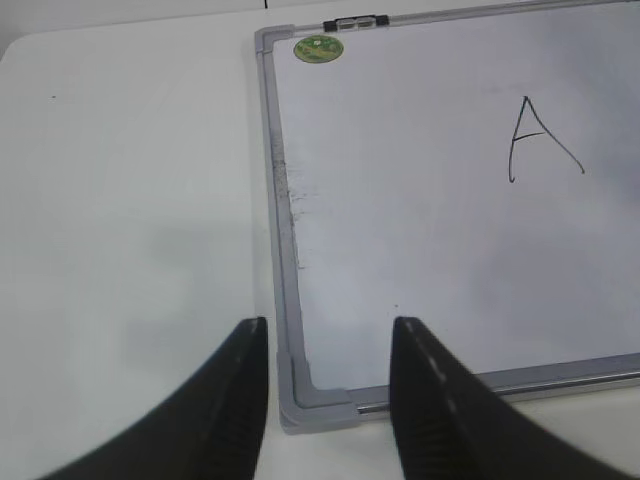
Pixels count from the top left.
How far away does the point at x=40, y=105 sit from the point where this was shot? In cm, please.
approximately 51.3 cm
Find how much deeper the point at x=93, y=279 is than the point at x=558, y=381 in this image. In cm, please.
approximately 7.5 cm
checking depth order, the point at x=371, y=65 or the point at x=335, y=416 nearer the camera?
the point at x=335, y=416
Depth check: is the point at x=248, y=402 in front of the point at x=556, y=273 from the camera's point of view?
yes
